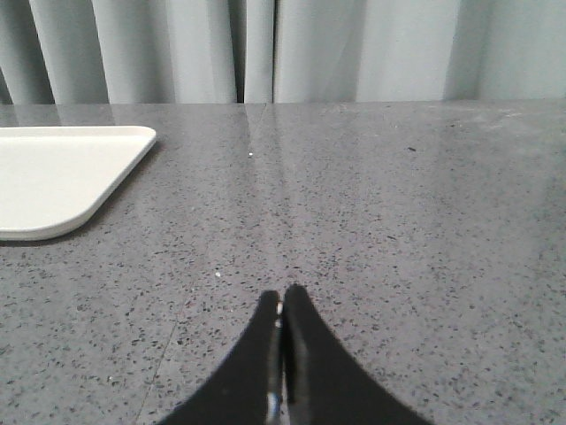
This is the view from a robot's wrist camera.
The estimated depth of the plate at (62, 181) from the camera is 15 inches.
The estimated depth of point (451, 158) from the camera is 16 inches.
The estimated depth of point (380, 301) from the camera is 9 inches.
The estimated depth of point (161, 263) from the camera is 11 inches.
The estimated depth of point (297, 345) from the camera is 3 inches.
